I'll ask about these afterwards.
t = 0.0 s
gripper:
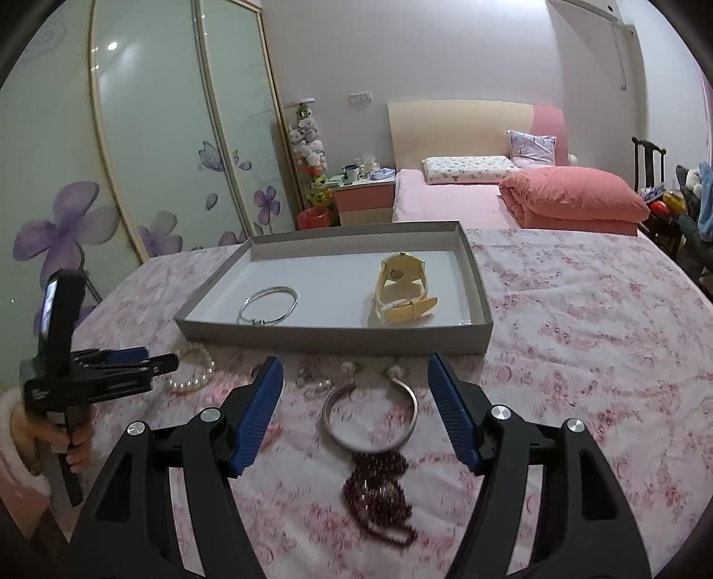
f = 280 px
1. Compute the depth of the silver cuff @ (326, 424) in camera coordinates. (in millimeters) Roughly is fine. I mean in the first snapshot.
roughly 176 mm
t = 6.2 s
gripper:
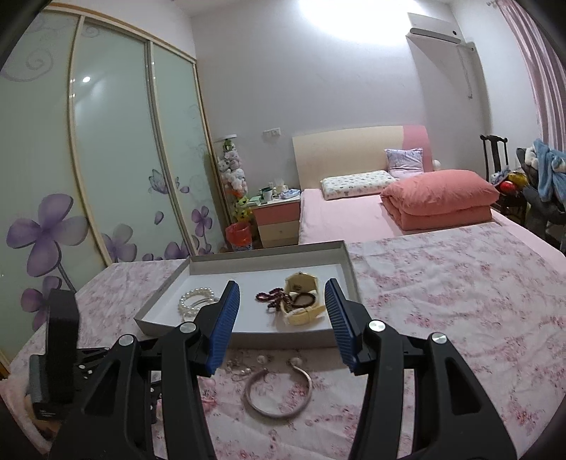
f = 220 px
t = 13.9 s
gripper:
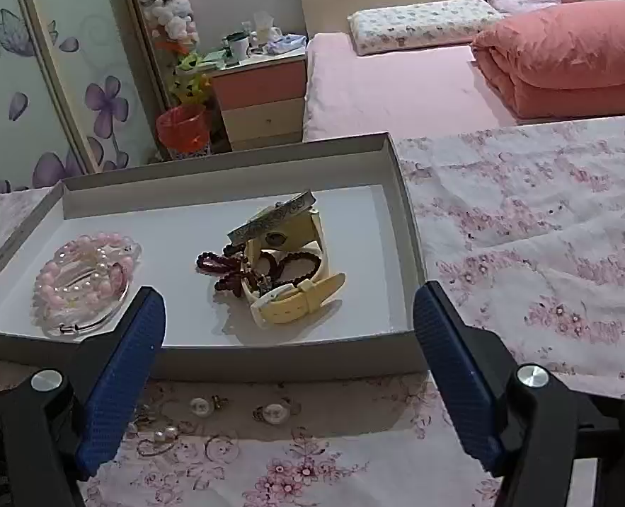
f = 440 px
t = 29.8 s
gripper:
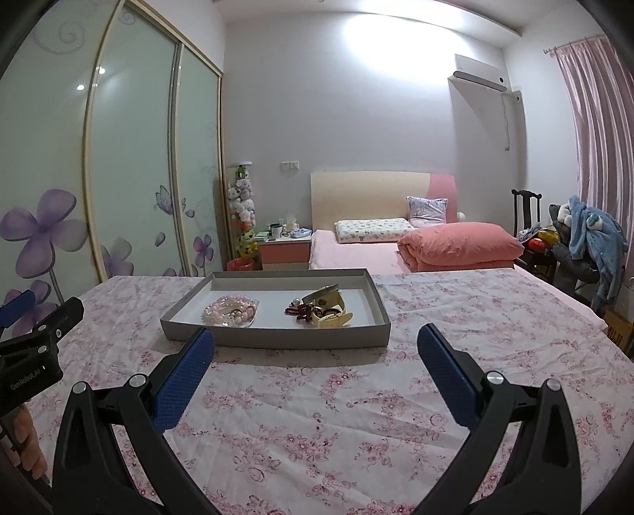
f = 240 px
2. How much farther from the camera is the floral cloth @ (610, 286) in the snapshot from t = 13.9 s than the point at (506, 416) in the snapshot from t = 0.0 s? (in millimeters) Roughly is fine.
153 mm
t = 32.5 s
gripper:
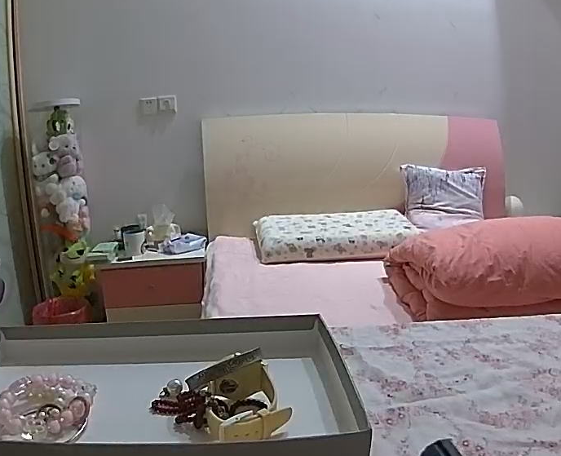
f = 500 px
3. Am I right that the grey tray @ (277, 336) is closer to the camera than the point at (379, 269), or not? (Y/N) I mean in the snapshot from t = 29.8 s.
Y
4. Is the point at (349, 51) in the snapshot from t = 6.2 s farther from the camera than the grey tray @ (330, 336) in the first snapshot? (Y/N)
Y
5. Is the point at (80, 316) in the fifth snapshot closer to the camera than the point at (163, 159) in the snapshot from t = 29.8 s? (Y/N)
N
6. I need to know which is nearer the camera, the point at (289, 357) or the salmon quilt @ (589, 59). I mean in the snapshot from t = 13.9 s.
the point at (289, 357)
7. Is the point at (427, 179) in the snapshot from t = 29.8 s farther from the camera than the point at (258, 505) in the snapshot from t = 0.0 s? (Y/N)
Y
